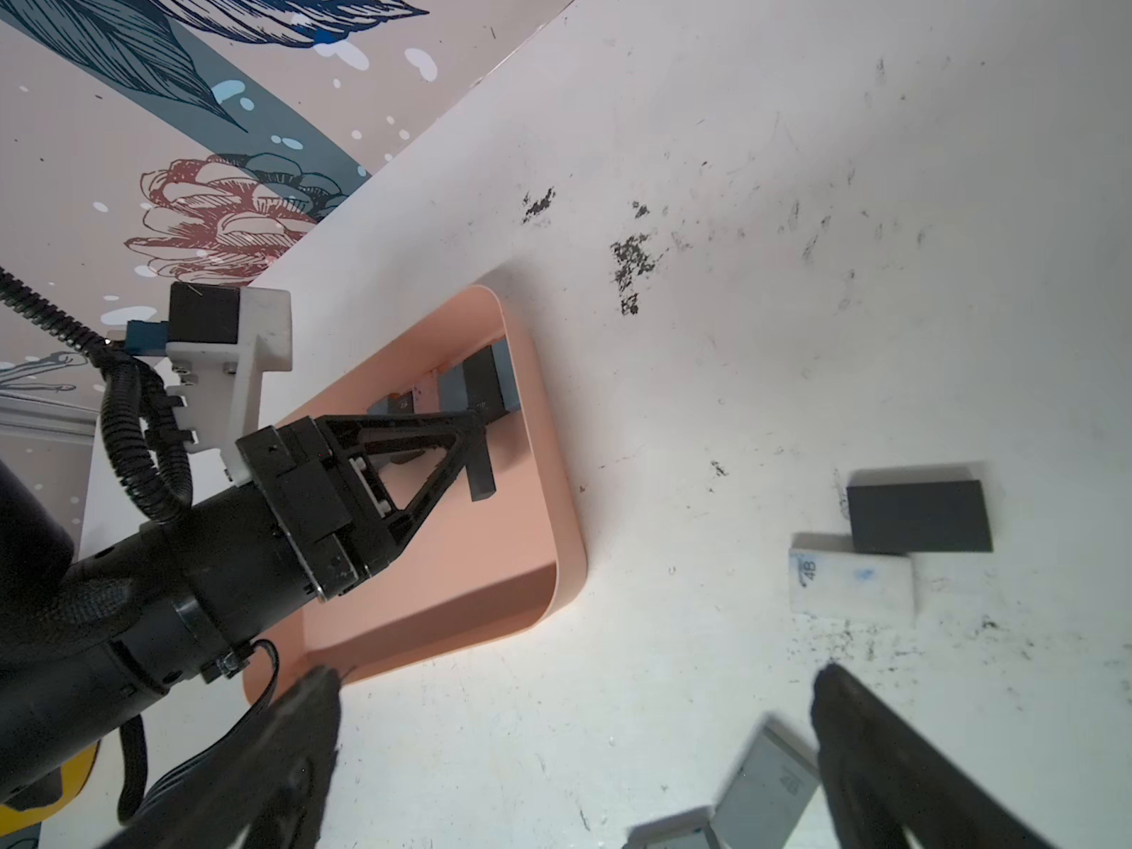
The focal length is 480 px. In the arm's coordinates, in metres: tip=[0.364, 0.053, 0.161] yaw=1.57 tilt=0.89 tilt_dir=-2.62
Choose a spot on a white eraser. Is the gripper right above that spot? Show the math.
White eraser: at (861, 587)
Going straight down, the gripper lands at: (750, 622)
Gap right in the image ≈ 0.046 m
Gap up in the image ≈ 0.016 m
Image right, in the arm's axes = (cos(yaw), sin(yaw)) = (cos(1.57), sin(1.57)) = (0.001, 1.000)
Image up, in the arm's axes = (-sin(yaw), cos(yaw)) = (-1.000, 0.001)
Move = gap right * image right + gap up * image up = 0.046 * (0.001, 1.000) + 0.016 * (-1.000, 0.001) = (-0.016, 0.046) m
Target = tip + move = (0.364, 0.053) + (-0.016, 0.046) = (0.348, 0.099) m
Length of the move = sqrt((-0.016)^2 + 0.046^2) = 0.049 m
Lined up (within 0.02 m)? 0.049 >= 0.02, so no
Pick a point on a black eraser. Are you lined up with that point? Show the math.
Black eraser: at (918, 516)
Going straight down, the gripper lands at: (750, 622)
Gap right in the image ≈ 0.068 m
Gap up in the image ≈ 0.041 m
Image right, in the arm's axes = (cos(yaw), sin(yaw)) = (cos(1.57), sin(1.57)) = (0.001, 1.000)
Image up, in the arm's axes = (-sin(yaw), cos(yaw)) = (-1.000, 0.001)
Move = gap right * image right + gap up * image up = 0.068 * (0.001, 1.000) + 0.041 * (-1.000, 0.001) = (-0.041, 0.068) m
Target = tip + move = (0.364, 0.053) + (-0.041, 0.068) = (0.323, 0.121) m
Length of the move = sqrt((-0.041)^2 + 0.068^2) = 0.079 m
Lined up (within 0.02 m)? 0.079 >= 0.02, so no
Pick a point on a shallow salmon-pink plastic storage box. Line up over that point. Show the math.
Shallow salmon-pink plastic storage box: at (488, 569)
Going straight down, the gripper lands at: (750, 622)
Gap right in the image ≈ -0.152 m
Gap up in the image ≈ 0.019 m
Image right, in the arm's axes = (cos(yaw), sin(yaw)) = (cos(1.57), sin(1.57)) = (0.001, 1.000)
Image up, in the arm's axes = (-sin(yaw), cos(yaw)) = (-1.000, 0.001)
Move = gap right * image right + gap up * image up = -0.152 * (0.001, 1.000) + 0.019 * (-1.000, 0.001) = (-0.019, -0.152) m
Target = tip + move = (0.364, 0.053) + (-0.019, -0.152) = (0.345, -0.099) m
Length of the move = sqrt((-0.019)^2 + (-0.152)^2) = 0.153 m
Already lined up (within 0.02 m)? 0.153 >= 0.02, so no
